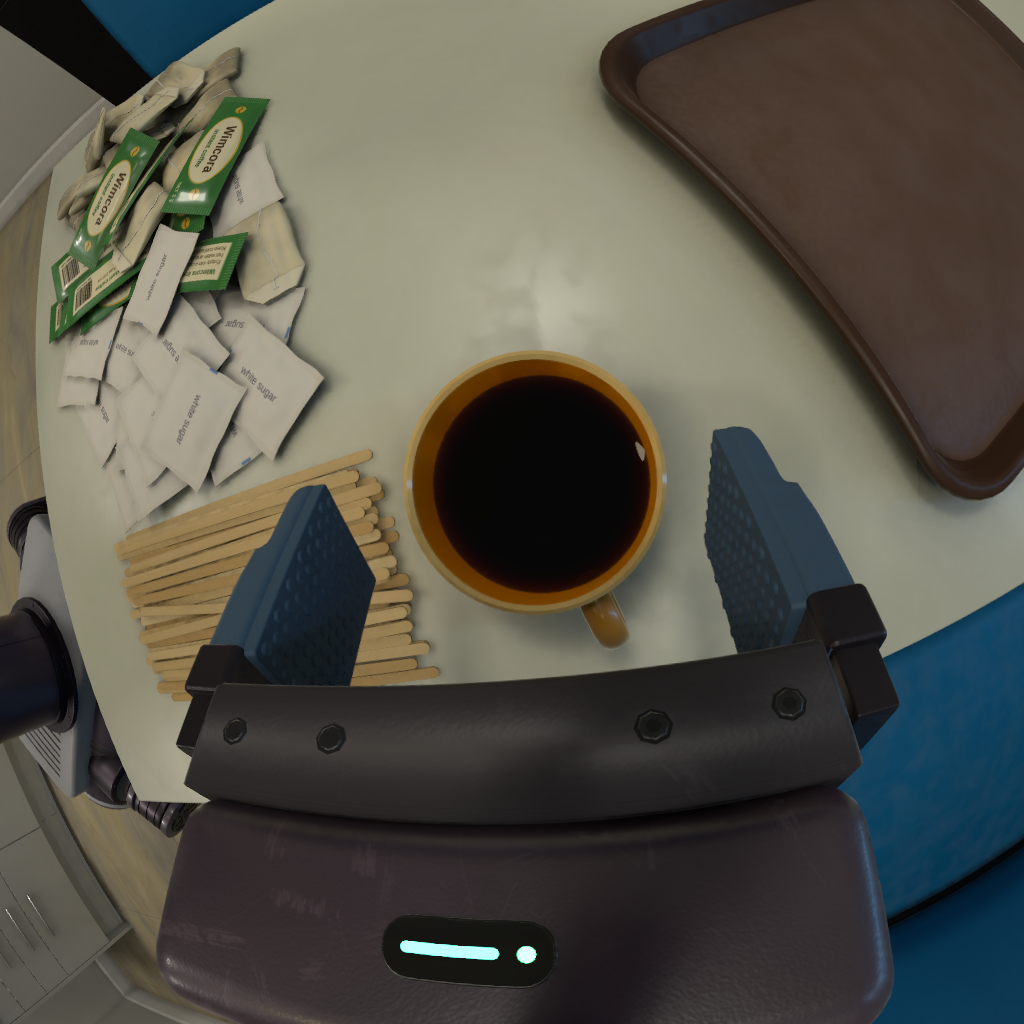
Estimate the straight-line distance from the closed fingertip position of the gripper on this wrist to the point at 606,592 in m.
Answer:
0.05

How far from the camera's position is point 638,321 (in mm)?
221

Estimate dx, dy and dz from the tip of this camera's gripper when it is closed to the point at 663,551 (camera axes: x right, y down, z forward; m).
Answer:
(0.064, 0.017, 0.091)

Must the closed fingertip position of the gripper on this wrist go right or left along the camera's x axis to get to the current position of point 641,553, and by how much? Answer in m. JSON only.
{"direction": "right", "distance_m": 0.037}

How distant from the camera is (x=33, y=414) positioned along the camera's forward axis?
1.23 metres

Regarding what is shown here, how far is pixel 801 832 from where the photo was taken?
4.3 cm

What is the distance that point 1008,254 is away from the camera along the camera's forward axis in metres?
0.18

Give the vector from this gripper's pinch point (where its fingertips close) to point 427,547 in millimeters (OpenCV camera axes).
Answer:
(-30, 11, 36)

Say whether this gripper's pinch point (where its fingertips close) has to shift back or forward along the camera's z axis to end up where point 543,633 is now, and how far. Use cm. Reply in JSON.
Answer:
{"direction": "forward", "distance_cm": 10.0}

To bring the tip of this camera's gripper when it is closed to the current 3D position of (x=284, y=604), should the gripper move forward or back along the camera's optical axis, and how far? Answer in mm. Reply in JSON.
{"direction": "back", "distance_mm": 31}

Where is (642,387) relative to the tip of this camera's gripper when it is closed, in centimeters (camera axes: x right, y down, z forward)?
(5.5, -5.6, 9.0)

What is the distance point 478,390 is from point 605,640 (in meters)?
0.10

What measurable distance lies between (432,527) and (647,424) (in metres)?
0.08

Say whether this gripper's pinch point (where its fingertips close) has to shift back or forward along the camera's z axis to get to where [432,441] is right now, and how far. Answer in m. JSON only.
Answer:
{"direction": "forward", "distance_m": 0.052}

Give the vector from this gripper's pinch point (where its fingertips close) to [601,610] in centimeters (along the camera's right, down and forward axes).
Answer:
(2.7, 3.2, 3.5)

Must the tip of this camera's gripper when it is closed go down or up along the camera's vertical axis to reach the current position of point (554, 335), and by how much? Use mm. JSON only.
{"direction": "up", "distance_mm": 81}

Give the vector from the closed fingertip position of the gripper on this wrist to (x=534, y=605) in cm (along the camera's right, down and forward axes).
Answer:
(0.4, 2.9, 3.2)

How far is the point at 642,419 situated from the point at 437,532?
0.08 meters

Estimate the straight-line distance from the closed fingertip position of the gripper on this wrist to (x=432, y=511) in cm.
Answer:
6.7

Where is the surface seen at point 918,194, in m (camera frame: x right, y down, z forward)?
(0.231, -0.180, 0.189)
